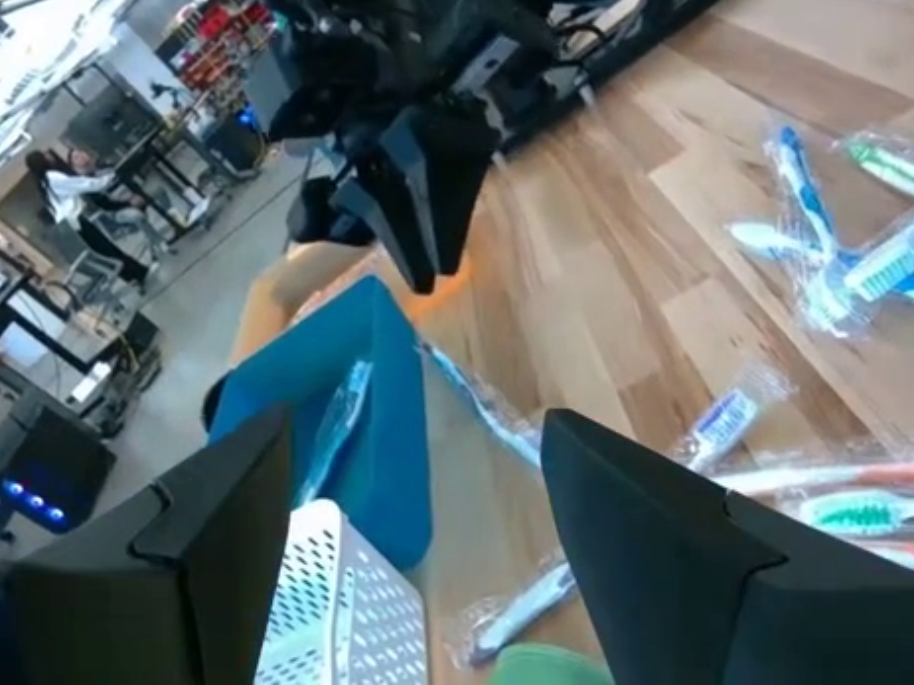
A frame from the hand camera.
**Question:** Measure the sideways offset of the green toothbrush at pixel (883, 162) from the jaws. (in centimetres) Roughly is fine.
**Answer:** 27 cm to the right

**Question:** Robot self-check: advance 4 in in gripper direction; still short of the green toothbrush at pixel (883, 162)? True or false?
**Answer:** true

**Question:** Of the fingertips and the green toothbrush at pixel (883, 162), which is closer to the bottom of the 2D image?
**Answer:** the fingertips

